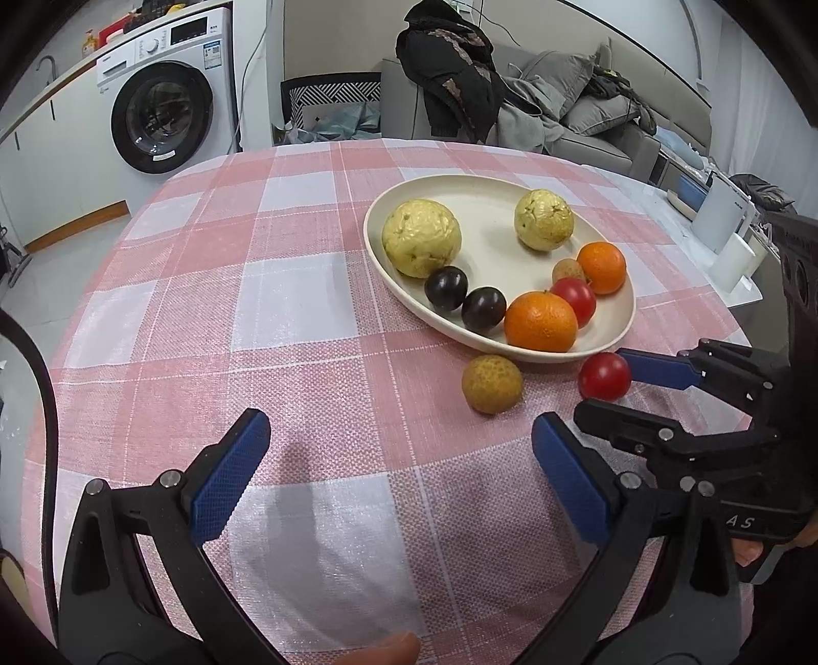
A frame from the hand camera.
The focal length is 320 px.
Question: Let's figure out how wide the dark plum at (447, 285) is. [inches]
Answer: 0.9 in

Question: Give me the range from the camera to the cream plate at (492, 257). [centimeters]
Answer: 22.1 cm

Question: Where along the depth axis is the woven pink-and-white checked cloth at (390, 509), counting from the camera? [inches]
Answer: 4.4 in

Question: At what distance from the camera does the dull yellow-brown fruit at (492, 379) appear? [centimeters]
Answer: 13.0 cm

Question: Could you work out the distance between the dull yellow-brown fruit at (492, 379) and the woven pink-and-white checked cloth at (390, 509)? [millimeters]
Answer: 70 mm

